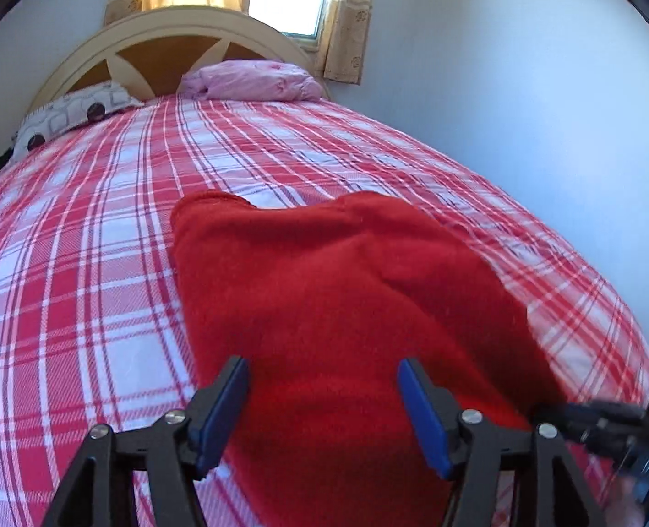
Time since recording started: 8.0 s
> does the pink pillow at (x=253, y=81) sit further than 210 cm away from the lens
No
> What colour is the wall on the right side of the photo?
The wall is a pale blue.
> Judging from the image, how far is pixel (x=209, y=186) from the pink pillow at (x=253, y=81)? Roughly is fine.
87 cm
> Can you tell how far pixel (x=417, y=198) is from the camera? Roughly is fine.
43 cm
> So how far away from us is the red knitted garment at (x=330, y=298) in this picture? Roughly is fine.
15 cm
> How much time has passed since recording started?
8.0 seconds have passed since recording started.
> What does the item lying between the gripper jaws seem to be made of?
It seems to be made of soft, fuzzy fabric, such as fleece or wool.
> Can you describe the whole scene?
A bed with a checked cover fills most of the view, with a folded red cloth lying on it and pillows near a rounded headboard. Dark gripper jaws with blue inner pads reach in from the bottom edge. A window with patterned curtains is partly visible behind the bed.
